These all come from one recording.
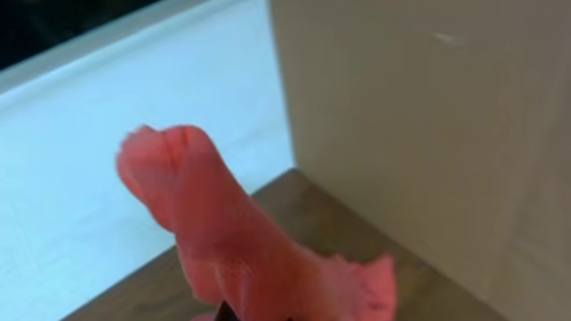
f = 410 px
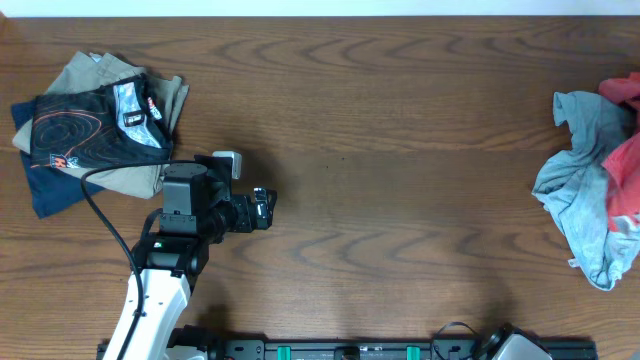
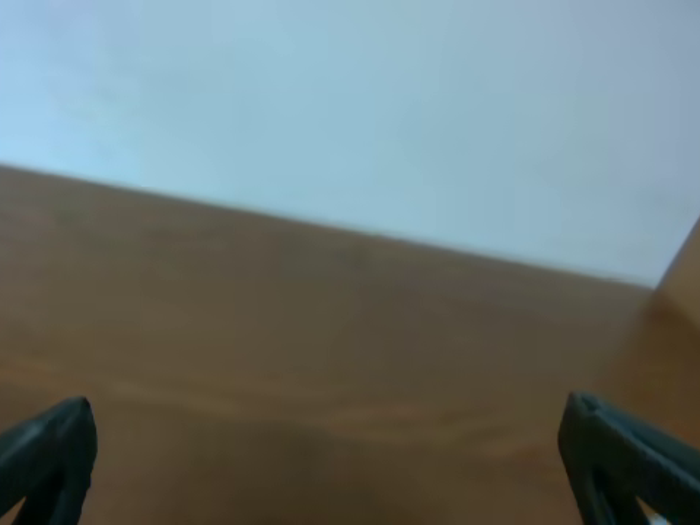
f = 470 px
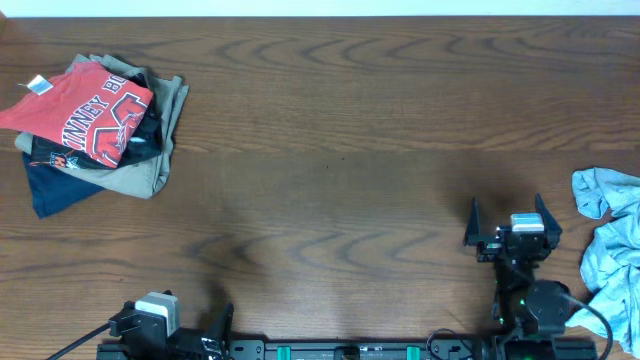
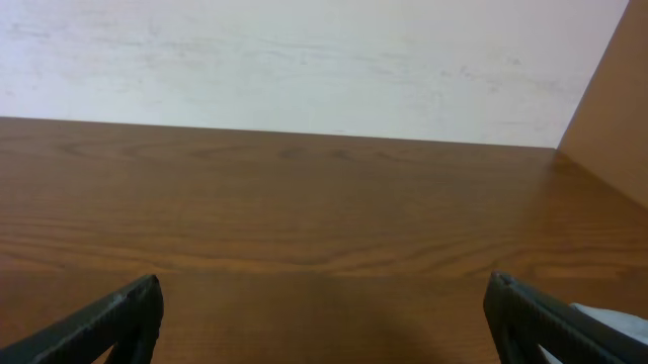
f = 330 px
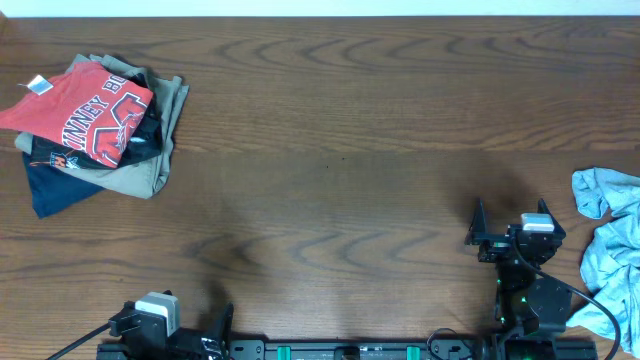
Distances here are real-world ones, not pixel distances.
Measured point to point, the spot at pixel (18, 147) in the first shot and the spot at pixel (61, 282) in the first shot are 23 cm apart.
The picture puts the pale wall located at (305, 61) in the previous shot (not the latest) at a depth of 54 cm.
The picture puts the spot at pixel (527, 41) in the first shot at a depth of 36 cm.
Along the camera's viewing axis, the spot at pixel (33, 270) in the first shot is 56 cm out.
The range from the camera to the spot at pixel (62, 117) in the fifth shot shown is 56 cm.
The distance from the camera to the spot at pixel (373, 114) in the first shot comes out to 56 cm.
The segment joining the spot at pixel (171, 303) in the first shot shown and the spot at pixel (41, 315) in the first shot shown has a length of 20 cm.
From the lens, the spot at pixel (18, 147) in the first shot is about 48 cm away.
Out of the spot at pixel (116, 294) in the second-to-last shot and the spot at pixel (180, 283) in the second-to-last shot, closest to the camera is the spot at pixel (116, 294) in the second-to-last shot.
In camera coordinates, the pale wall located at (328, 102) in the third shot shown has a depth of 54 cm.
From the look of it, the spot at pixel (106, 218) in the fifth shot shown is 36 cm from the camera.
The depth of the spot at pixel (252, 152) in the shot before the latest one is 53 cm.
